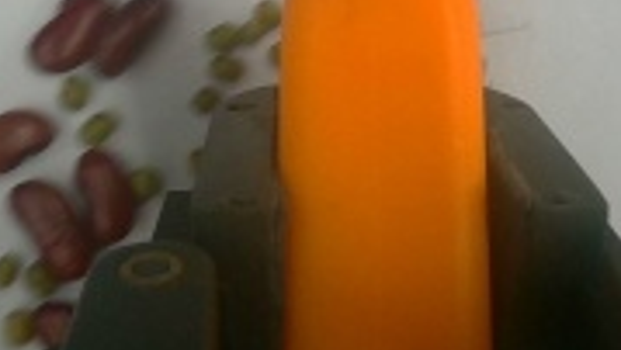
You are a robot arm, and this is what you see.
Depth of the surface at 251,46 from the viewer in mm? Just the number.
130

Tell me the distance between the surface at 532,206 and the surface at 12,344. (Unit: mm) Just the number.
87

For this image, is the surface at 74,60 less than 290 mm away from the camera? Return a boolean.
true

